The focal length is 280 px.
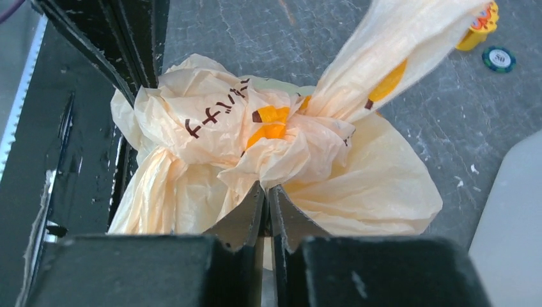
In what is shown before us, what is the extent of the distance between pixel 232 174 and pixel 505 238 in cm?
22.9

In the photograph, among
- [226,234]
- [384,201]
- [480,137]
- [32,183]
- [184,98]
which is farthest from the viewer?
[480,137]

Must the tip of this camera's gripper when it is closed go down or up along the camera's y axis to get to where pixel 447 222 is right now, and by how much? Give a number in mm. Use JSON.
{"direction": "down", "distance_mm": 52}

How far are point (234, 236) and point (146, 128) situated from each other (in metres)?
0.09

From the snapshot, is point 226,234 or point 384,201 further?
point 384,201

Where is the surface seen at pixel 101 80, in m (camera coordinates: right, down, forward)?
(-0.198, -0.087, 0.322)

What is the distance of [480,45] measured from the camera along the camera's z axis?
1.170 feet

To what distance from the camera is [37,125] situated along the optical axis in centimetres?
30.0

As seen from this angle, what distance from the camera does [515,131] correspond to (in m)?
0.31

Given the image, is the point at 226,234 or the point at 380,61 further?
the point at 380,61

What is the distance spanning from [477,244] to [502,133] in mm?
143

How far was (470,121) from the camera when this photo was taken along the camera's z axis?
317 millimetres

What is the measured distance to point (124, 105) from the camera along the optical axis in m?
0.17

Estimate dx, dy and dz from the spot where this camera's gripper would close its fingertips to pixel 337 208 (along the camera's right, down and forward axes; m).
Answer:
(0.043, 0.016, 0.018)

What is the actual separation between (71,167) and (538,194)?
419mm

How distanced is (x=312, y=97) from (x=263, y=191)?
0.07 meters

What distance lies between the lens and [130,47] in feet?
0.43

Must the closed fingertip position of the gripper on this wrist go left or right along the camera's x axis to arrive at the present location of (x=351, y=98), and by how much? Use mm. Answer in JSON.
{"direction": "right", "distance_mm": 48}

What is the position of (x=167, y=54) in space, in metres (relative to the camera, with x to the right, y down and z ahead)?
(-0.127, -0.126, 0.343)

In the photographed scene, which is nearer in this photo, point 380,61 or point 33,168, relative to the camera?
point 380,61

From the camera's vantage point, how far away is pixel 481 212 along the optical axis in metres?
0.28

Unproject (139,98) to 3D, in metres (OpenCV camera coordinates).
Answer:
(-0.068, -0.029, 0.143)

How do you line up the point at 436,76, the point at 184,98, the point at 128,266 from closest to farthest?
the point at 128,266 → the point at 184,98 → the point at 436,76

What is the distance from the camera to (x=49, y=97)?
31.2 cm

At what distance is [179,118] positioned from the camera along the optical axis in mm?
132

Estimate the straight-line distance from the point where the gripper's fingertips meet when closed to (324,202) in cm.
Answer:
4.2

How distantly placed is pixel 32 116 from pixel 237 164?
30.5cm
